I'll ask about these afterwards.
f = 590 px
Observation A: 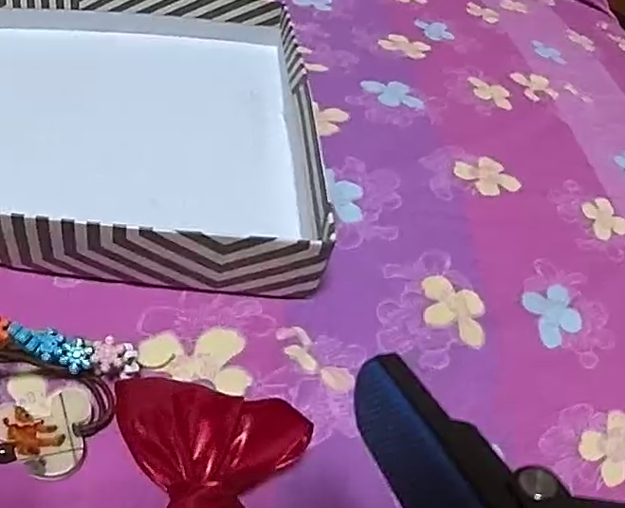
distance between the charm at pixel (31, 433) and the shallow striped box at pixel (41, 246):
77 mm
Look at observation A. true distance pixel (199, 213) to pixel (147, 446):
126 mm
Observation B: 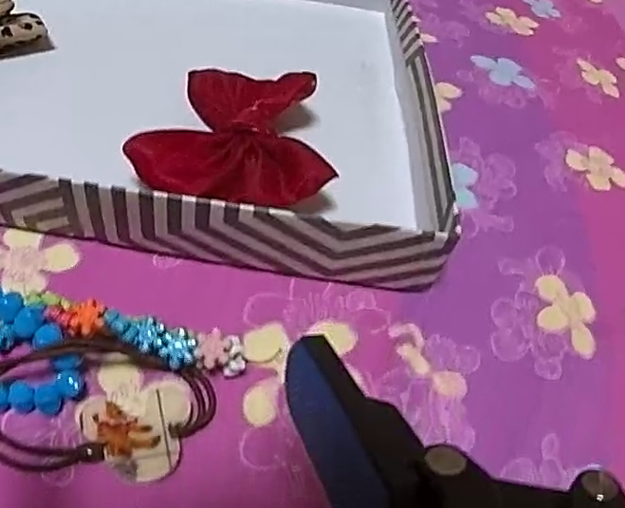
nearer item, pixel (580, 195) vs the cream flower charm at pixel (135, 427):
the cream flower charm at pixel (135, 427)
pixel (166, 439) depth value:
176 mm
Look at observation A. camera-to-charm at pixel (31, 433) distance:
179 mm
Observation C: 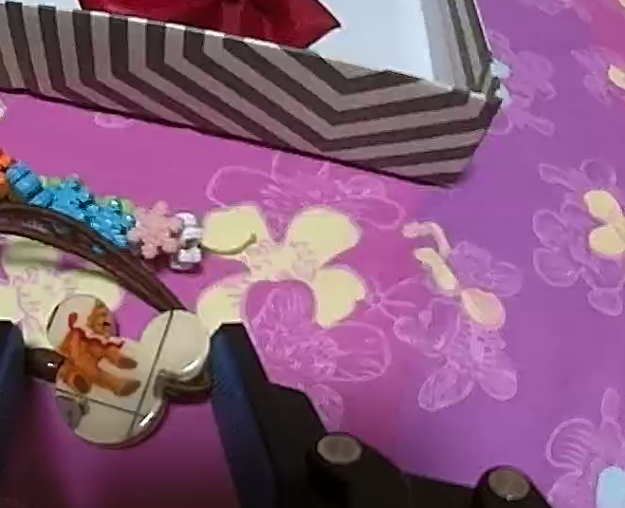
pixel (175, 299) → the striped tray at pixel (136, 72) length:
64 mm
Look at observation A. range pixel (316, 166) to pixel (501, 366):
127 mm
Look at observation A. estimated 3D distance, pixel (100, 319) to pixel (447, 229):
184 mm
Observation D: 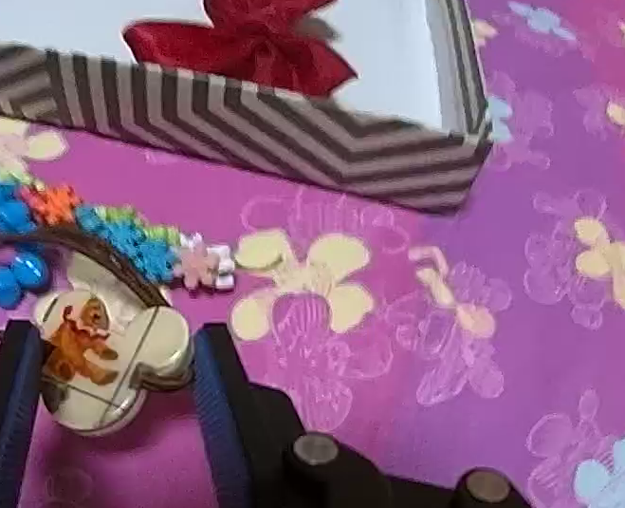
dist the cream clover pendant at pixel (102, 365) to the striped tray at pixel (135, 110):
102 mm
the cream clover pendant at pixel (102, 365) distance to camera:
110 mm
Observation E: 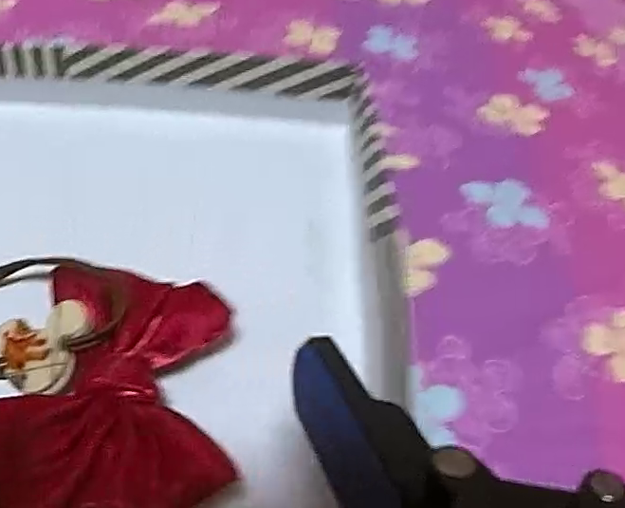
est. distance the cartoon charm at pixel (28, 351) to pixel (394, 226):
129 mm
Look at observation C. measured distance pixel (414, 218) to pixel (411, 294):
25 mm
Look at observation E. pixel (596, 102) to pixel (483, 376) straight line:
241 mm
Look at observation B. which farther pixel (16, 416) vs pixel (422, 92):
pixel (422, 92)
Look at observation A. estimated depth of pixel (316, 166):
268 mm
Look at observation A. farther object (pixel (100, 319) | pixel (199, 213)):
pixel (199, 213)
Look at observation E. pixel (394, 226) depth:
199 mm
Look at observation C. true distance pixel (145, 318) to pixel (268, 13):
102 mm
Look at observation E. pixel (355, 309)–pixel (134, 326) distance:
84 mm
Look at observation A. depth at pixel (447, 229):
309 mm
